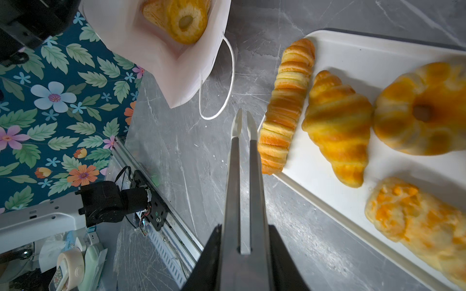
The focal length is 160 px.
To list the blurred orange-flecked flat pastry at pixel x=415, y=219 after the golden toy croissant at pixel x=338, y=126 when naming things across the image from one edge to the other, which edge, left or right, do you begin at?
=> left
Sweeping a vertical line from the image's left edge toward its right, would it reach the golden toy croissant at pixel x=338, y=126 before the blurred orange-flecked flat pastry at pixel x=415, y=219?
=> yes
